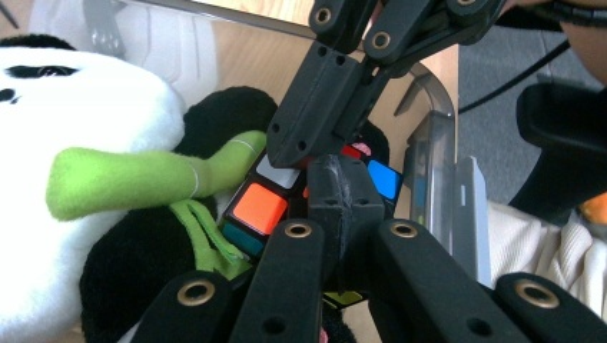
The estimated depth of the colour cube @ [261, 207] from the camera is 10.3 cm.
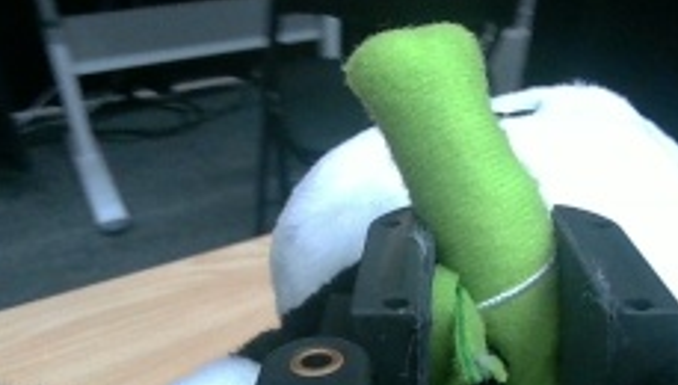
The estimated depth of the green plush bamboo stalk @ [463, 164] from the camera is 8.8 cm.
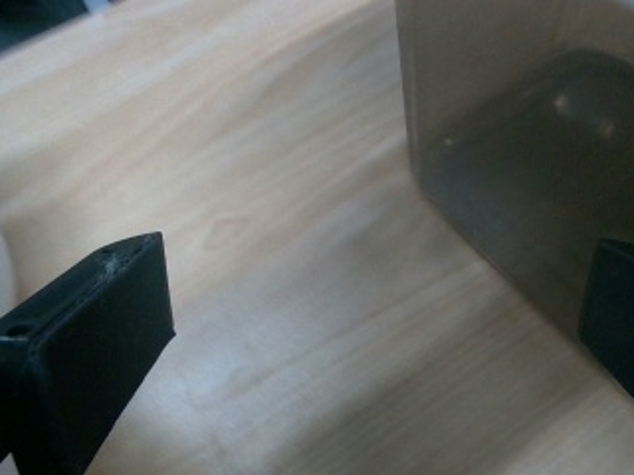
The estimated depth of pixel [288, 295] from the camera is 16.6 cm.
